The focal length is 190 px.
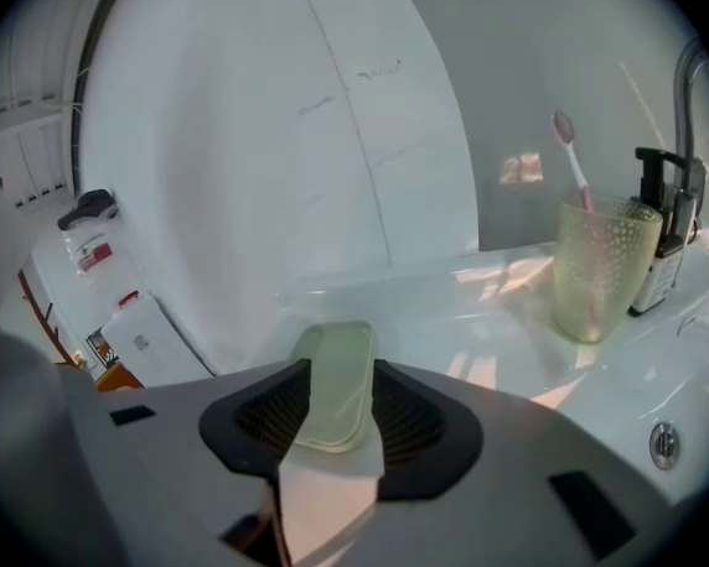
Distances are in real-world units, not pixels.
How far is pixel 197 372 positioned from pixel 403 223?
3.693 ft

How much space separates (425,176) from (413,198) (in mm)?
25

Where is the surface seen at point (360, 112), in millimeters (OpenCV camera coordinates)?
(7, -164, 138)

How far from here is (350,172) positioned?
6.84 inches

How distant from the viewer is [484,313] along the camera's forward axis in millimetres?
174

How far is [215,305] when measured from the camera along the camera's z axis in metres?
0.413

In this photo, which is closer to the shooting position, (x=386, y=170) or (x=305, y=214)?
(x=386, y=170)

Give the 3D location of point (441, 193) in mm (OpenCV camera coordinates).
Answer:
(86, -86, 161)

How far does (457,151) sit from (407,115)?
0.057m

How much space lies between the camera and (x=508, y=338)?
0.143 meters

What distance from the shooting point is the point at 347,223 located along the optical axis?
20.5 cm

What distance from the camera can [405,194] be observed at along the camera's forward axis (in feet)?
0.563

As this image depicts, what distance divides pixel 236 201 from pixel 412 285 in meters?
0.270

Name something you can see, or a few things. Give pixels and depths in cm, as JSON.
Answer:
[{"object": "green case", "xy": [336, 391], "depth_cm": 14.8}]

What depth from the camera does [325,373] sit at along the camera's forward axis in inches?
6.55

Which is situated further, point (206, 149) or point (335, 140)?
point (206, 149)

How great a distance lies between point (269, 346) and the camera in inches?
8.58
